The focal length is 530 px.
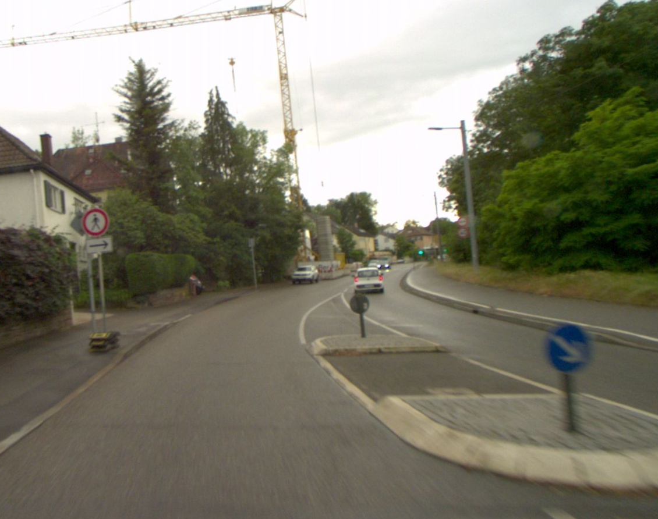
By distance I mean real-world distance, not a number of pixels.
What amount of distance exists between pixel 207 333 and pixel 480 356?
23.3 feet

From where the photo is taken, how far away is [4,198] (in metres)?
22.3

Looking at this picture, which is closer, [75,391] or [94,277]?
[75,391]

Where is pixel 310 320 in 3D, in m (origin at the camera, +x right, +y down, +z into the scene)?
(-0.86, 2.08, 18.51)

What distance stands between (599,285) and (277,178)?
111 feet

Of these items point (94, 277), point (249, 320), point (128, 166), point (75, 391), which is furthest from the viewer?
point (128, 166)

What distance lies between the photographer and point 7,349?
10050 millimetres

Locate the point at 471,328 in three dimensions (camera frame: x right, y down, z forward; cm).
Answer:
(349, 189, 1591)

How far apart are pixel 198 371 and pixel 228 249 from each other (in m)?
31.2

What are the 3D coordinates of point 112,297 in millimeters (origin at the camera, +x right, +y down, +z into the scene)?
(-10377, 1779, 23611)

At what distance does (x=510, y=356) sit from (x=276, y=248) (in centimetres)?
3940

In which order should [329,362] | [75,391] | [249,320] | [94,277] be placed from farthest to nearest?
[94,277] → [249,320] → [329,362] → [75,391]

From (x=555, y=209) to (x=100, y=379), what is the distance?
776 inches

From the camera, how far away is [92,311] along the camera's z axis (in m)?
22.1

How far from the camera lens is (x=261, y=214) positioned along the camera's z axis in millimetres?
44592

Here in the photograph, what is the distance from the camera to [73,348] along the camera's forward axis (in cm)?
1065

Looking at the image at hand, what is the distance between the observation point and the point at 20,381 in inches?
298

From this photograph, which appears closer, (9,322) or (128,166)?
(9,322)

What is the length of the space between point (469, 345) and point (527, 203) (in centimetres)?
1315

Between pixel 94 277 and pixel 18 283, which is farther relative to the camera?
pixel 94 277

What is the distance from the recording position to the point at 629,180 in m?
21.9

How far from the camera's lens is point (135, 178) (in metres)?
39.1

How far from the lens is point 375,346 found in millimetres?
11256
